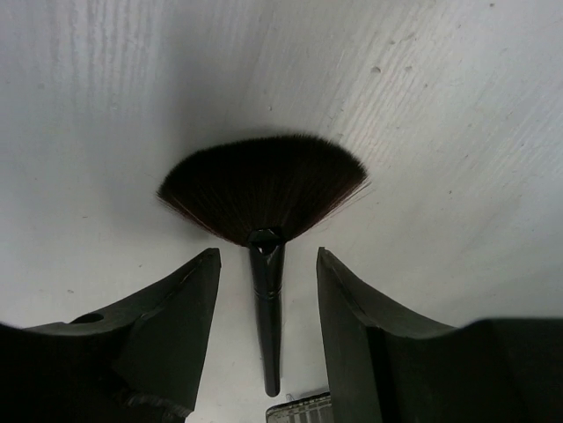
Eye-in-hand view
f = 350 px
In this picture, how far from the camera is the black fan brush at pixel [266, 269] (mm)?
Close to 157 mm.
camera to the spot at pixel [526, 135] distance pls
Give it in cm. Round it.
That's 14 cm.
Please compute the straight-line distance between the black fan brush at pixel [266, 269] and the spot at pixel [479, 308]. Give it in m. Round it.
About 0.15 m.
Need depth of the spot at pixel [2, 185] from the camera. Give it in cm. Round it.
It's roughly 13 cm from the lens.
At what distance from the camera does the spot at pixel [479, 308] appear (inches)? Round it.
Its depth is about 9 in.
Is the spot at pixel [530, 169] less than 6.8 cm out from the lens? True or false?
false
